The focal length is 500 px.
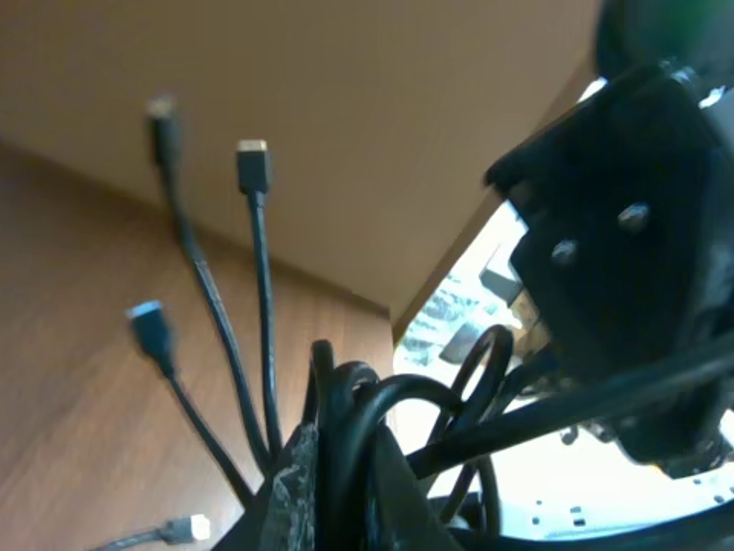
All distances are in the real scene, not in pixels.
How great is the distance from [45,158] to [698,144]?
0.909 meters

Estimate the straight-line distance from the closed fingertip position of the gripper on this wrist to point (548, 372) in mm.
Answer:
74

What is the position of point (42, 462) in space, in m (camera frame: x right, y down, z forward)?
(-0.286, 0.165, 0.424)

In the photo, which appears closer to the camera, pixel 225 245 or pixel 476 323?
pixel 225 245

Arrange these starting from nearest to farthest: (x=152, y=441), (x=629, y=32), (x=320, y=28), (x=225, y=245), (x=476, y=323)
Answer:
(x=629, y=32)
(x=152, y=441)
(x=320, y=28)
(x=225, y=245)
(x=476, y=323)

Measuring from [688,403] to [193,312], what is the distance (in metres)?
0.643

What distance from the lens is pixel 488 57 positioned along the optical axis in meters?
0.723

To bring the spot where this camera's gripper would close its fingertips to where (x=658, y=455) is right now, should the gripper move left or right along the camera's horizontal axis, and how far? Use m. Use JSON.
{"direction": "right", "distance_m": 0.066}

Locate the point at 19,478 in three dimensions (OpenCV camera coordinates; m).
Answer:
(-0.293, 0.171, 0.405)

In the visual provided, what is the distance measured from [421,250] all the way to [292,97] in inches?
13.10

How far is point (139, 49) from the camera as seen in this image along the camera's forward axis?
0.722 meters

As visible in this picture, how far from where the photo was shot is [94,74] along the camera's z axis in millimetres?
737

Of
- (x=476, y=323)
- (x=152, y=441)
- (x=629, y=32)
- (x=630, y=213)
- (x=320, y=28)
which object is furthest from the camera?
(x=476, y=323)

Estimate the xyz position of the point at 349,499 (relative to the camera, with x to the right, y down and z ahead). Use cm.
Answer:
(-0.3, 3.7, 8.1)

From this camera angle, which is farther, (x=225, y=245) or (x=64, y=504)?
(x=225, y=245)

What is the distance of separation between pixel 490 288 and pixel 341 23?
214.7 centimetres

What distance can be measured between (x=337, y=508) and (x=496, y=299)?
2685mm

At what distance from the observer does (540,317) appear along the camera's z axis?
0.455ft

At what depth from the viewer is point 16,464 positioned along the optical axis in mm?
412

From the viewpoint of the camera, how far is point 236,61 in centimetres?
73.0

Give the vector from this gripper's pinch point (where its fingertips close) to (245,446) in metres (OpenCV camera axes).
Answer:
(-0.131, 0.155, 0.448)

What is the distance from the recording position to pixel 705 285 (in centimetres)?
11.6

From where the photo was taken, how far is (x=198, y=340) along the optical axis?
0.632m

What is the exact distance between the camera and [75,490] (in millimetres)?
421

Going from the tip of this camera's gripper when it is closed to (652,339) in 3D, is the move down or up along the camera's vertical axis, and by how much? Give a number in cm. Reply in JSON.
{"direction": "up", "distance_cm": 1.9}

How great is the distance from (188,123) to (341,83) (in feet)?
0.818
